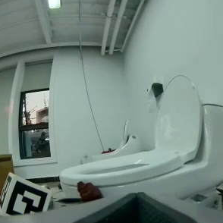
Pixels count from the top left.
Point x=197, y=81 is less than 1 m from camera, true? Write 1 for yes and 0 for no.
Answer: 1
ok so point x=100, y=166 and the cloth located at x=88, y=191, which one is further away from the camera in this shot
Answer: point x=100, y=166
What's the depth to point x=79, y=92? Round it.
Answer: roughly 235 cm
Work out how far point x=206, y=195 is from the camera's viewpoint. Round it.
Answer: roughly 11 cm
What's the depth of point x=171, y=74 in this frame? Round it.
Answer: roughly 105 cm
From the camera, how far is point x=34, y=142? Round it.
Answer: roughly 212 cm
